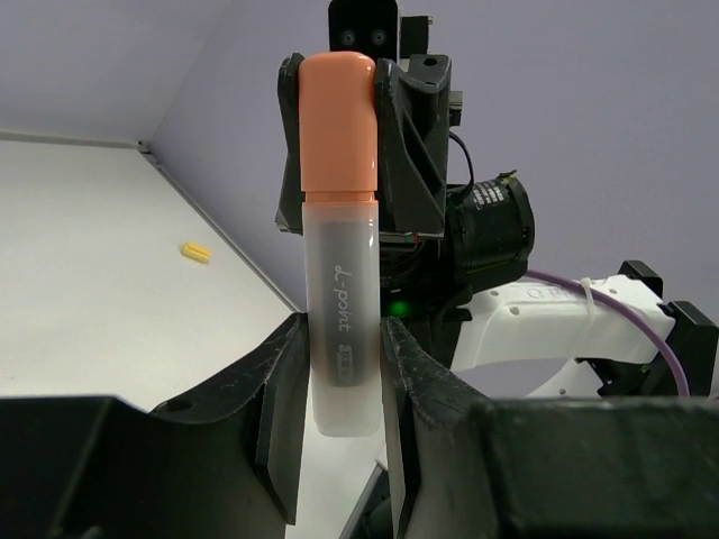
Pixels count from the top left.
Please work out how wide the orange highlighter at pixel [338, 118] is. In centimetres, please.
Around 2.3 centimetres
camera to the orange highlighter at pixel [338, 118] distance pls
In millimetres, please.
Around 132 millimetres
